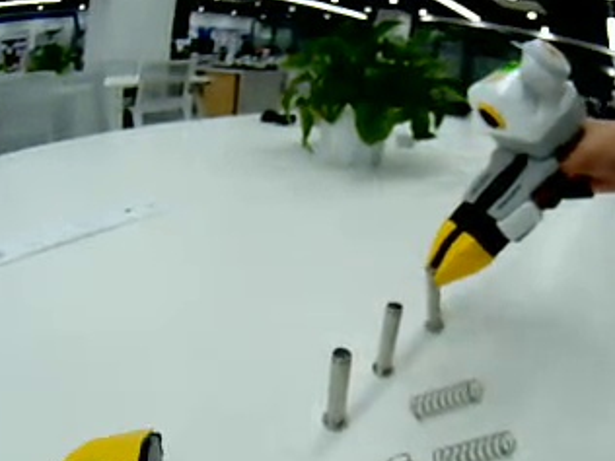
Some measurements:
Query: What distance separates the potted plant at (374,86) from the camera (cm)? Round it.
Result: 71 cm
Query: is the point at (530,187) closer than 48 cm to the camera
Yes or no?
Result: yes
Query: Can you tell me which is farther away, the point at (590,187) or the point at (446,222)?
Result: the point at (446,222)
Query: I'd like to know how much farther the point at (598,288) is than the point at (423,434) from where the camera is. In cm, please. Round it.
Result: 18 cm
